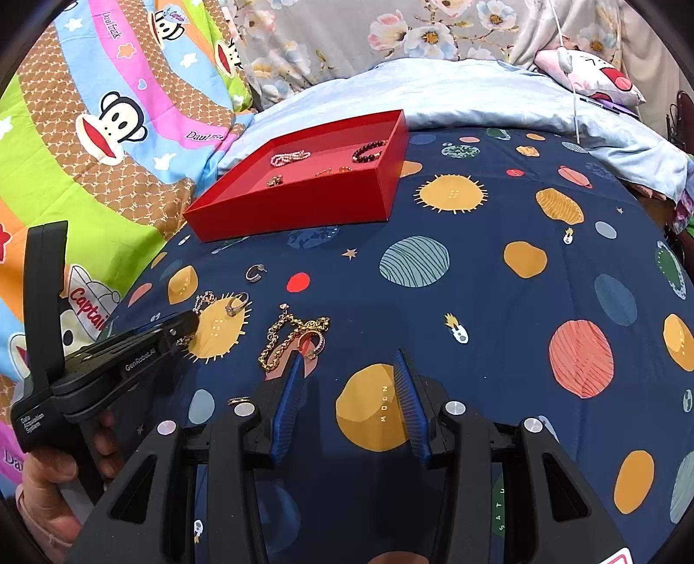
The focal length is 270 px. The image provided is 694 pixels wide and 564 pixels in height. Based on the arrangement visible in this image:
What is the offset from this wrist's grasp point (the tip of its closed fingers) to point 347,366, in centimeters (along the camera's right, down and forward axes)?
(-0.2, 0.5, 1.7)

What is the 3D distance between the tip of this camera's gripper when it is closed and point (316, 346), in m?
0.036

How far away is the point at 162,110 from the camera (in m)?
0.463

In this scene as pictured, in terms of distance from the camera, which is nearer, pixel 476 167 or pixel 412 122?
pixel 476 167

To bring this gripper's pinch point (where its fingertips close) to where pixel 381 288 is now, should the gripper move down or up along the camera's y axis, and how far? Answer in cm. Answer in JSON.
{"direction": "up", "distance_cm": 3.9}

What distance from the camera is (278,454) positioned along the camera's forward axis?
0.067 m

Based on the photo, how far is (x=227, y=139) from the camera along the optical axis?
0.545 meters

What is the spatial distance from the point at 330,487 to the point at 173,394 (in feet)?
0.454

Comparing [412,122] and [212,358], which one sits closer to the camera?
[212,358]

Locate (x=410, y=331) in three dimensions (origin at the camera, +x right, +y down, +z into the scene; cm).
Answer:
(3.5, 2.2, 14.9)

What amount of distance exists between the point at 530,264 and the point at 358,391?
13.9cm

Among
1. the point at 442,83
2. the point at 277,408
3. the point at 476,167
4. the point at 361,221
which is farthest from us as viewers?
the point at 442,83

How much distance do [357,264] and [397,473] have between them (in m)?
0.142

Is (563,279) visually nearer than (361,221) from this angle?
Yes

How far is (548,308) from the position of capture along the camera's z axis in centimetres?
12.8

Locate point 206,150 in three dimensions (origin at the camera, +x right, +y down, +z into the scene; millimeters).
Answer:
(-315, -315, 476)

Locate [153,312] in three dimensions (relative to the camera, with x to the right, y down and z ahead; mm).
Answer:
(-215, 22, 240)

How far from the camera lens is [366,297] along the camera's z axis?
0.176 metres

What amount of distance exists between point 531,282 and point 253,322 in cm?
19.4

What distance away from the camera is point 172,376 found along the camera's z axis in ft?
0.570

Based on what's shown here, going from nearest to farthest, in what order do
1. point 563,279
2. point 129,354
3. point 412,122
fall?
point 129,354 → point 563,279 → point 412,122

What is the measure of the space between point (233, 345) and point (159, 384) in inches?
3.23

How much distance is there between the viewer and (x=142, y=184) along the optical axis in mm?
383

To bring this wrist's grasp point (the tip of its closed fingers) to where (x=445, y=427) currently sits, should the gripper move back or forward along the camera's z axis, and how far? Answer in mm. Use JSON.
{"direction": "back", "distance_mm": 58}

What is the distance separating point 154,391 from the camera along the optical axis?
0.168 m

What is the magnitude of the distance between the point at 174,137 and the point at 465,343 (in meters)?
0.735

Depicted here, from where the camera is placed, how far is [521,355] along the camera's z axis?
4.64 inches
